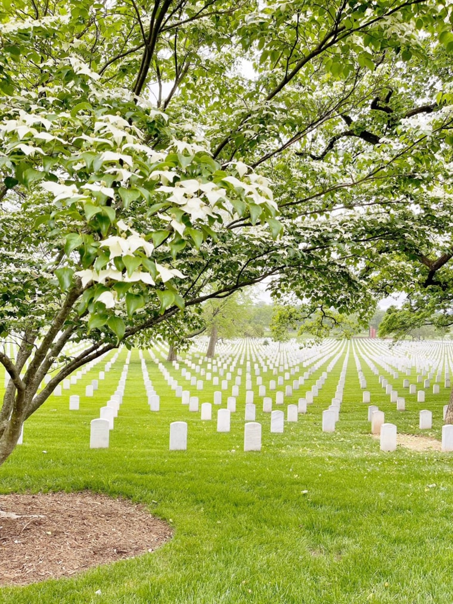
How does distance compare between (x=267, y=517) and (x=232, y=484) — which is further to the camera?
(x=232, y=484)

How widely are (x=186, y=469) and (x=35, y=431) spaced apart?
5034 millimetres

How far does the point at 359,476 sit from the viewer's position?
6.91m

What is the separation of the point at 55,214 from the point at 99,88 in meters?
2.32

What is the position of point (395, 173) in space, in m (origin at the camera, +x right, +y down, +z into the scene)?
(1.88, -1.43, 4.88)

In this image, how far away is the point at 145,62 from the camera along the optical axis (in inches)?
154

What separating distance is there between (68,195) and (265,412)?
13.4m

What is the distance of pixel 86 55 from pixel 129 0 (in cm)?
70

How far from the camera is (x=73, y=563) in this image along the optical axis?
422 cm

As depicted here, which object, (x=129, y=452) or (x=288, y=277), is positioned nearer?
(x=288, y=277)

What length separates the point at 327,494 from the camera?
5984mm

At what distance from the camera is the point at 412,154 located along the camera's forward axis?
4.51 m

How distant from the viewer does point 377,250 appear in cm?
673

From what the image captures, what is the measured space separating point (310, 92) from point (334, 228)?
1.83 m

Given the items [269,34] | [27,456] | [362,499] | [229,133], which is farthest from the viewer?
[27,456]

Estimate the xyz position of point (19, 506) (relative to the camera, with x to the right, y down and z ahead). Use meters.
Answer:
(-2.59, 2.56, 5.50)

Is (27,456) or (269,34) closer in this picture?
(269,34)

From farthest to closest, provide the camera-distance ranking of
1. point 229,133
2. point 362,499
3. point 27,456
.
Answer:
point 27,456 → point 362,499 → point 229,133

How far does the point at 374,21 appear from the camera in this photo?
3.45 metres

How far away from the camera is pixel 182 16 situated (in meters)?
5.38

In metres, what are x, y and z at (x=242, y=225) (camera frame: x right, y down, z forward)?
(0.19, -0.88, 5.07)

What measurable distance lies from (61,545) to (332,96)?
21.9 ft

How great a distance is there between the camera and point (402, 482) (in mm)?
6621
